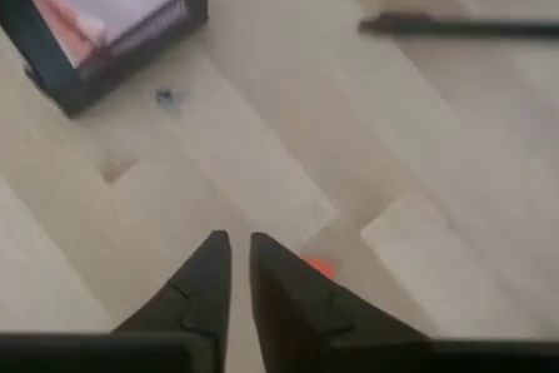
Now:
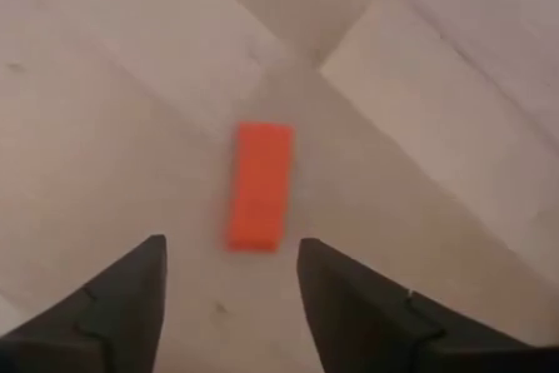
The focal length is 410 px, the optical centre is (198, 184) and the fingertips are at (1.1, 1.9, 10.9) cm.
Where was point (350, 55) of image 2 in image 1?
[384, 226]
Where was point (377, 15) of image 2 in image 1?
[406, 203]
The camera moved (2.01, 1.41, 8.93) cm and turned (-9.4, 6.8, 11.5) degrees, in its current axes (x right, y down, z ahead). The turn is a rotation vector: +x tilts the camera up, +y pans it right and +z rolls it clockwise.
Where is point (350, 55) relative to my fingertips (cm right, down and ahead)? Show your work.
Same point in image 1: (384, 226)
Lens distortion: small
Corrected for the turn = (384, 226) rotated by (9.4, -6.8, -11.5) degrees = (327, 127)
Disparity in y = 127 − 55 = 72 px
Pixels from centre = 127 − 184 = -57 px
Depth = (focal length × move down − pixels from centre × move ahead) / disparity = (410 × 1.41 − (-57) × 8.93) / 72 = (578.1 − (-509.01)) / 72 = 1087.11 / 72 = 15.1 cm
Right of the camera = (x − centre x) × depth / focal length = (350 − 198) × 15.1 / 410 = 5.6 cm
Down from the camera = (y − centre y) × depth / focal length = (55 − 184) × 15.1 / 410 = -4.8 cm
Offset = (right, down, depth) − fingertips = (5.6, -4.8, 15.1) − (1.1, 1.9, 10.9) = (4.5, -6.7, 4.2) cm
Between the fingers? no
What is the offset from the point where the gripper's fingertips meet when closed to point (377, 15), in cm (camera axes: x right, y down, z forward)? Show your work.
Same point in image 1: (406, 203)
Lens distortion: small
Corrected for the turn = (406, 203) rotated by (9.4, -6.8, -11.5) degrees = (344, 101)
Disparity in y = 101 − 15 = 86 px
Pixels from centre = 101 − 184 = -83 px
Depth = (focal length × move down − pixels from centre × move ahead) / disparity = (410 × 1.41 − (-83) × 8.93) / 86 = (578.1 − (-741.19)) / 86 = 1319.29 / 86 = 15.3 cm
Right of the camera = (x − centre x) × depth / focal length = (377 − 198) × 15.3 / 410 = 6.7 cm
Down from the camera = (y − centre y) × depth / focal length = (15 − 184) × 15.3 / 410 = -6.3 cm
Offset = (right, down, depth) − fingertips = (6.7, -6.3, 15.3) − (1.1, 1.9, 10.9) = (5.6, -8.2, 4.4) cm
Between the fingers? no
